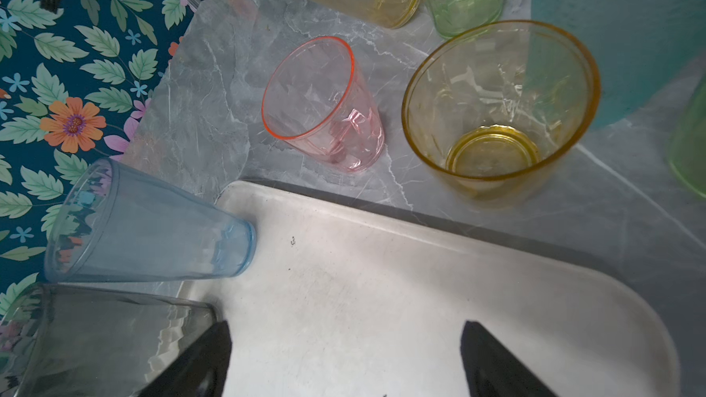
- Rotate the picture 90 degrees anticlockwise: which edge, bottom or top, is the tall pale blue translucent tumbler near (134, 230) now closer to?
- bottom
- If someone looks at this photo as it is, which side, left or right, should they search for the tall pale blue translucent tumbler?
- left
